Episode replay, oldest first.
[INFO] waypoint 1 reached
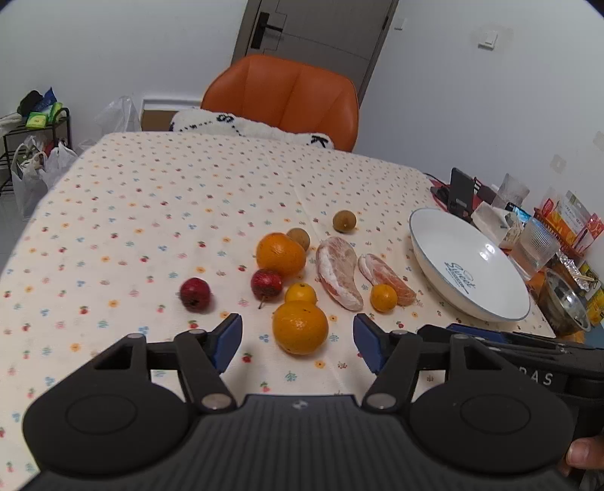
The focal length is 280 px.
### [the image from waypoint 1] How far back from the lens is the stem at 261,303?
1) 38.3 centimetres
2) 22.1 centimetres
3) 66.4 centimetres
2

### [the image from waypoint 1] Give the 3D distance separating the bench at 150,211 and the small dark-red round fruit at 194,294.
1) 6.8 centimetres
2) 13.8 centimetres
2

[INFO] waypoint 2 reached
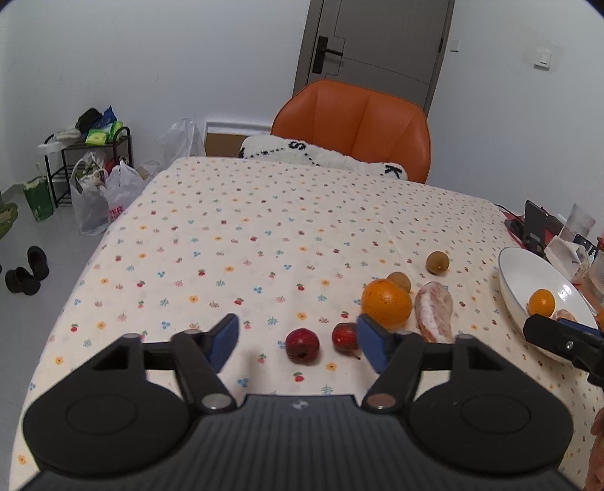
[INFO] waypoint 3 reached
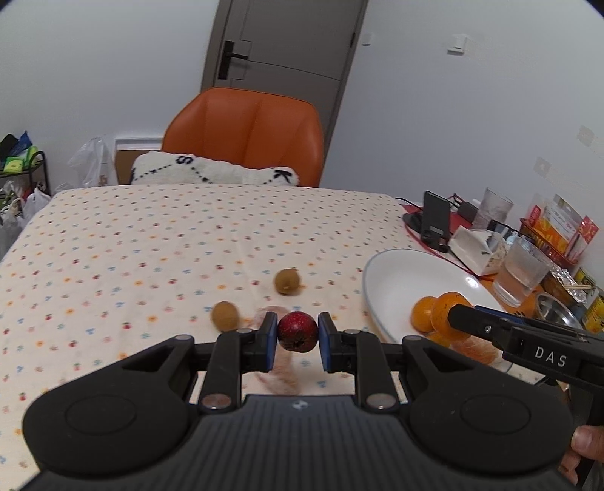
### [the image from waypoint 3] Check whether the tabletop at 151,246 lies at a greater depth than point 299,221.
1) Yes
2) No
2

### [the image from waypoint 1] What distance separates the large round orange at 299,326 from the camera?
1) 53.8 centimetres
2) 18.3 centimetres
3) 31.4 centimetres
2

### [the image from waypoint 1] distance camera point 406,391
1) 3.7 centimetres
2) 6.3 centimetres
2

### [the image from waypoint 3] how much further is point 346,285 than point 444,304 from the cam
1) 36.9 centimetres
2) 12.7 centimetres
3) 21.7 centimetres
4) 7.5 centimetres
2

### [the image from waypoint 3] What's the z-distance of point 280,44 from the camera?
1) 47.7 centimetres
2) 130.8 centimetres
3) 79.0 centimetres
2

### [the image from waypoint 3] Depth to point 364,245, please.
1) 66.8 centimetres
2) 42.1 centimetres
2

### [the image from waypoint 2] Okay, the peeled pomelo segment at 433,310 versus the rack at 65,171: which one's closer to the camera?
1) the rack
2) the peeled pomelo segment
2

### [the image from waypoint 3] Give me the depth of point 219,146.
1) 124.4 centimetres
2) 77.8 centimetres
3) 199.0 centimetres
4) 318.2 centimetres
2

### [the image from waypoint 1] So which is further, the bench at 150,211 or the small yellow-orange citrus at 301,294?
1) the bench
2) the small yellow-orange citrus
1

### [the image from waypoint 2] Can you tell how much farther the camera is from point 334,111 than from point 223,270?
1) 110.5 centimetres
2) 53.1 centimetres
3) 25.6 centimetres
2

